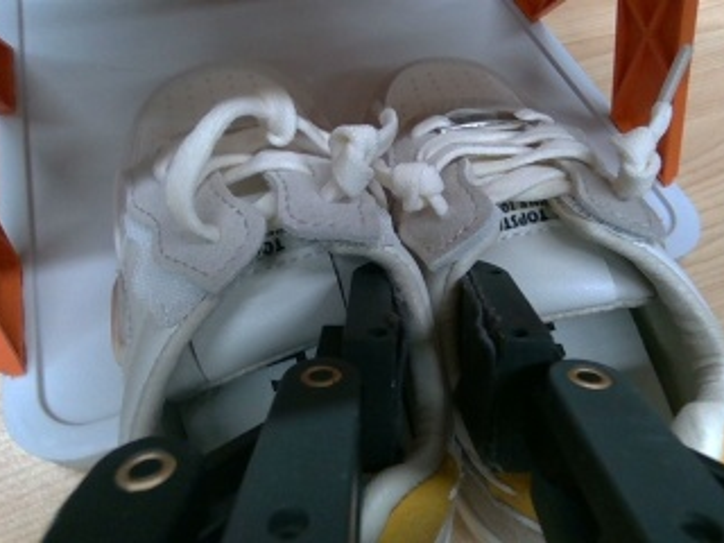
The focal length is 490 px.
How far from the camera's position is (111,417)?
0.140 metres

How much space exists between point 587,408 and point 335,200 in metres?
0.051

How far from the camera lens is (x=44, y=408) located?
14.1 centimetres

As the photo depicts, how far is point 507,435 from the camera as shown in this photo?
73 mm

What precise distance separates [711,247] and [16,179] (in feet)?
0.869

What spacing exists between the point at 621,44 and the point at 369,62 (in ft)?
0.342

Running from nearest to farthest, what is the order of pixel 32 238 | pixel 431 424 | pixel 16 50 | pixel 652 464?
pixel 652 464 < pixel 431 424 < pixel 32 238 < pixel 16 50

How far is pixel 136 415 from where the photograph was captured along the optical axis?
0.275 feet

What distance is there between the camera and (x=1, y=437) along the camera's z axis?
146mm

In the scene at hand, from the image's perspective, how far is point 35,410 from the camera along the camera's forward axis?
0.140 metres

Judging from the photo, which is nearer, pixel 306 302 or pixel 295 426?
pixel 295 426

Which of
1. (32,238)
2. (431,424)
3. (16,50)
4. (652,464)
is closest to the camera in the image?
(652,464)

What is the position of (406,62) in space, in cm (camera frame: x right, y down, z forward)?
(2.0, -9.6, 22.3)

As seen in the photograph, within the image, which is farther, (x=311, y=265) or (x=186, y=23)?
(x=186, y=23)

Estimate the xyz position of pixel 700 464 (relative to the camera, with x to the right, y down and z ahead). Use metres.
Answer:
(0.038, 0.022, 0.054)

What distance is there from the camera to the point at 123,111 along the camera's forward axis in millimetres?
200

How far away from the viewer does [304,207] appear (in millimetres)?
84

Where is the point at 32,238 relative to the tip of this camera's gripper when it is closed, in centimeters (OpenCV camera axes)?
(-12.5, -1.9, 5.6)

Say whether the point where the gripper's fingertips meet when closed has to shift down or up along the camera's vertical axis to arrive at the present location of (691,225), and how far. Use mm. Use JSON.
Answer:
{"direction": "up", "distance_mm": 25}

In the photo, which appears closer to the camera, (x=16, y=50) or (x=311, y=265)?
(x=311, y=265)

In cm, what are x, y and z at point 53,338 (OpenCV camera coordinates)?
(-9.5, 2.0, 15.3)

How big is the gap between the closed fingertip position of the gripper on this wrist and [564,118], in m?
0.140

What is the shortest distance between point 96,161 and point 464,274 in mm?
161

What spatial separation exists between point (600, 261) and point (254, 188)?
6.8 centimetres

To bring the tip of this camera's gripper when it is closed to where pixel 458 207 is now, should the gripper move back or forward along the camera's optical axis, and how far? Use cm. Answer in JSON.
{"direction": "back", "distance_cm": 2.5}

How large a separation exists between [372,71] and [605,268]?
0.519 feet

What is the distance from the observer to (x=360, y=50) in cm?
22.5
